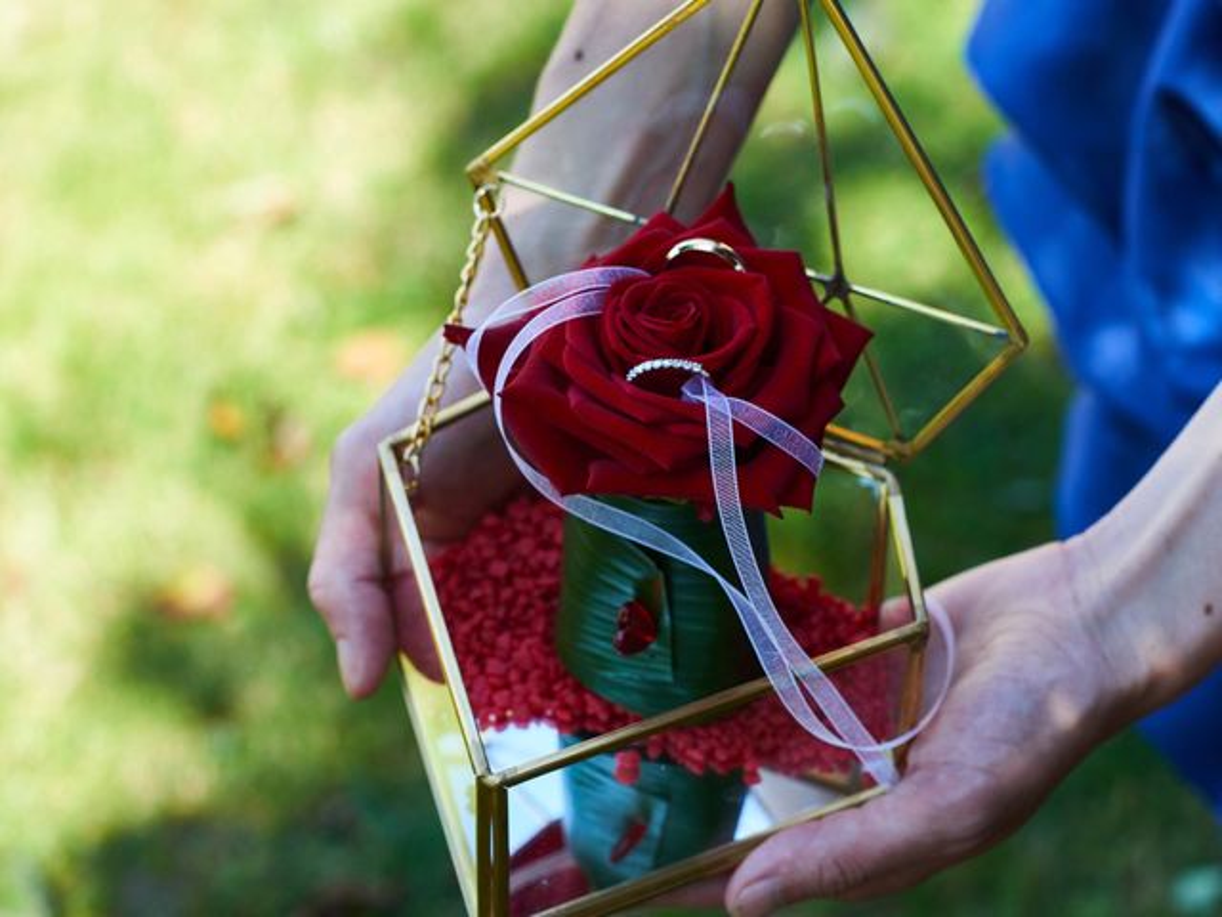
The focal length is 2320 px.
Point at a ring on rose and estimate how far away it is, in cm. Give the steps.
Position in the image: (665, 365)
Edges: (625, 373), (701, 365)
Size in pixels = √((701 - 625)² + (373 - 365)²) = 76 px
Actual size ≈ 1.8 cm
Distance from the camera = focal length · actual size / size in pixels = 2320 · 1.8 / 76 = 54.9 cm
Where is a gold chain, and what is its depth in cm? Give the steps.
Position in the image: (445, 354)
Edges: (407, 491), (491, 186)
Size in pixels = √((491 - 407)² + (491 - 186)²) = 316 px
Actual size ≈ 8.7 cm
Distance from the camera = focal length · actual size / size in pixels = 2320 · 8.7 / 316 = 63.9 cm
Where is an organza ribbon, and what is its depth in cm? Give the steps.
Position in the image: (722, 463)
Edges: (527, 291), (898, 776)
Size in pixels = √((898 - 527)² + (776 - 291)²) = 611 px
Actual size ≈ 15.4 cm
Distance from the camera = focal length · actual size / size in pixels = 2320 · 15.4 / 611 = 58.5 cm
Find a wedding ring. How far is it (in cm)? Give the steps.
Position in the image: (709, 249)
Edges: (673, 247), (741, 258)
Size in pixels = √((741 - 673)² + (258 - 247)²) = 69 px
Actual size ≈ 1.7 cm
Distance from the camera = focal length · actual size / size in pixels = 2320 · 1.7 / 69 = 57.2 cm
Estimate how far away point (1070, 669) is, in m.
0.684
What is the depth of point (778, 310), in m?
0.558
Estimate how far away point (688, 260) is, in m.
0.583
